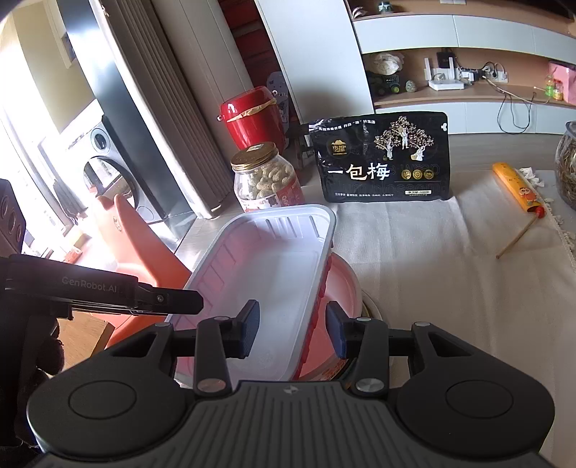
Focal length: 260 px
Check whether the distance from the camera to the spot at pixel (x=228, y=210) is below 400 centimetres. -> Yes.
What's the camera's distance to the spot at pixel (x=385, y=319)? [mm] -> 315 millimetres.
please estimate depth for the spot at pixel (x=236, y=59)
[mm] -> 1249 millimetres.
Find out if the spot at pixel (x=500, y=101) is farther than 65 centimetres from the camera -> Yes.
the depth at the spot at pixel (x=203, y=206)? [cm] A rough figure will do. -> 142 centimetres.
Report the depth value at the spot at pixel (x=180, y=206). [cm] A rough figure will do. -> 161 centimetres.
